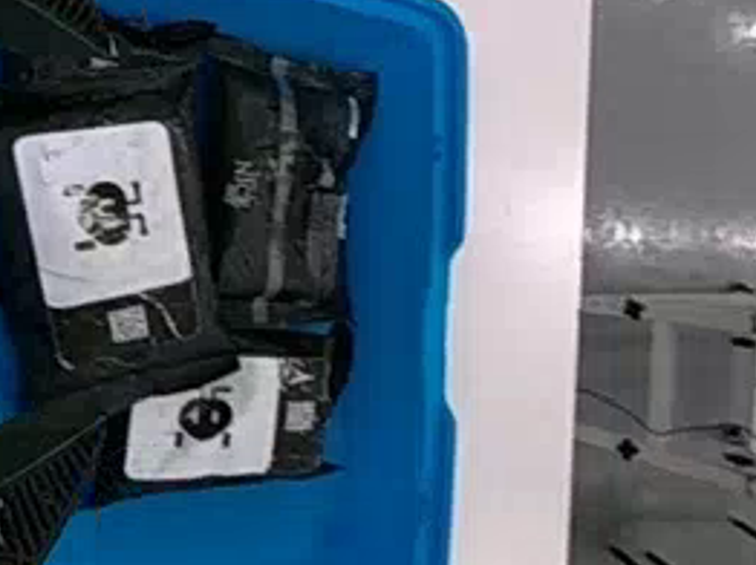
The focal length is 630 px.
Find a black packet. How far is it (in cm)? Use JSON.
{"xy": [292, 116], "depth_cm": 30.2}
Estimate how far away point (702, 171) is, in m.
1.920
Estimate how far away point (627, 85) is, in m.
1.740
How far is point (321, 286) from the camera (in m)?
0.320
